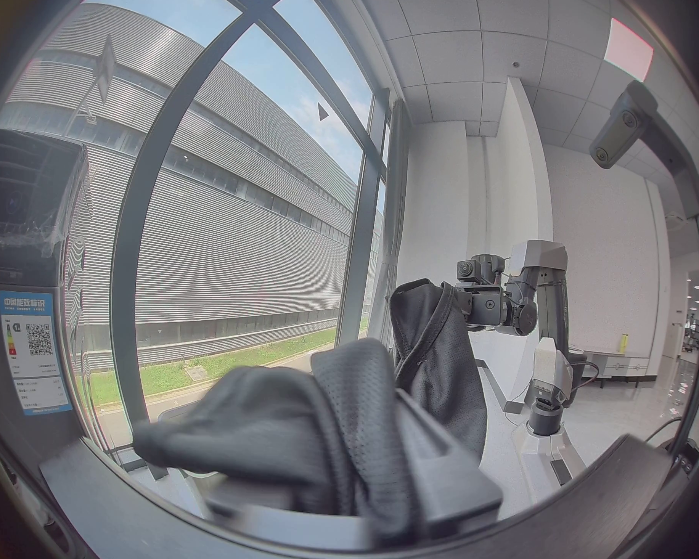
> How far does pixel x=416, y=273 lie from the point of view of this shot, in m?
1.95 metres.
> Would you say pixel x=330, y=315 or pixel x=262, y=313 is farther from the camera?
Pixel x=330, y=315.
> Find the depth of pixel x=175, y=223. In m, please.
0.53 metres.
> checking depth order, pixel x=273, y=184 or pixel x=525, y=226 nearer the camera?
Pixel x=273, y=184.
